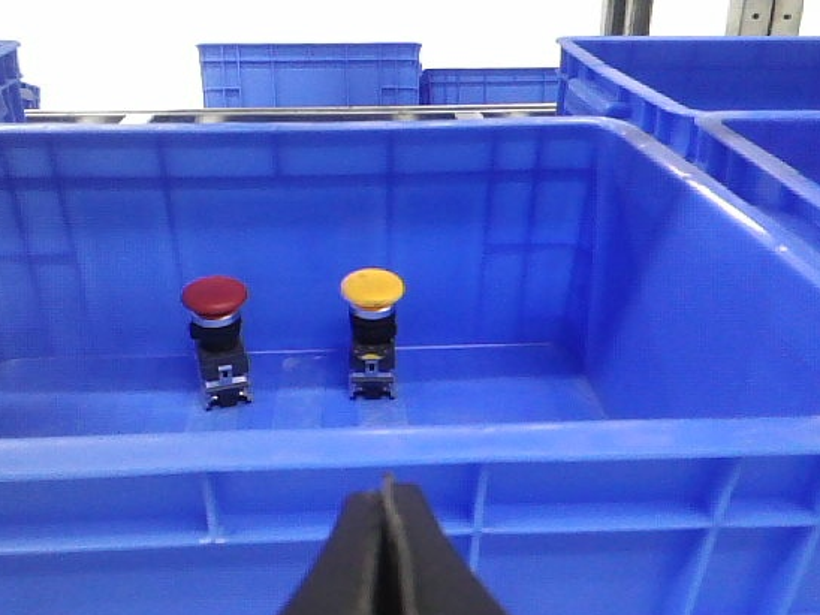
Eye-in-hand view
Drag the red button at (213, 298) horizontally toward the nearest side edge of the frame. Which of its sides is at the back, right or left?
right
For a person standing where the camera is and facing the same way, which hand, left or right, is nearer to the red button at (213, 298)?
left
